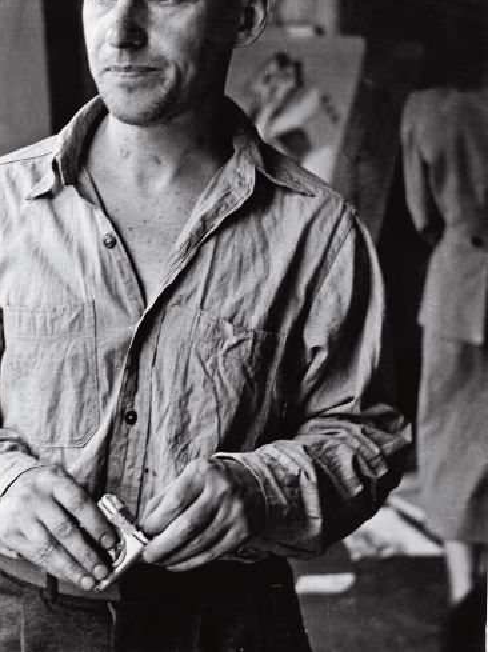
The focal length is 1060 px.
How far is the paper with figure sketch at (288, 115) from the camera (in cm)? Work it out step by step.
Edge pixels: (356, 37), (324, 181)
Actual size ≈ 25.9 cm
Size in the image = √((356 − 324)² + (181 − 37)²) = 148 px
Depth = focal length × actual size ÷ size in the image = 1060 × 25.9 ÷ 148 = 185.5 cm
